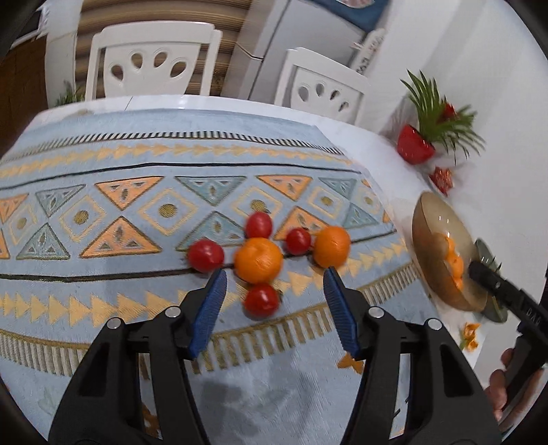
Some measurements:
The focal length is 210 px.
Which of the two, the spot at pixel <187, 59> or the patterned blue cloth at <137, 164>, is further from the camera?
spot at pixel <187, 59>
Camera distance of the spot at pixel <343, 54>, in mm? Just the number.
847
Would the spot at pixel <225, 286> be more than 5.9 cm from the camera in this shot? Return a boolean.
true
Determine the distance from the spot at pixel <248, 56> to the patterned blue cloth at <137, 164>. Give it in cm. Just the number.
98.4
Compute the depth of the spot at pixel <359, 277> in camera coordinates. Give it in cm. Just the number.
23.2
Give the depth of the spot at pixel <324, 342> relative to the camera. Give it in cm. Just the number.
17.2
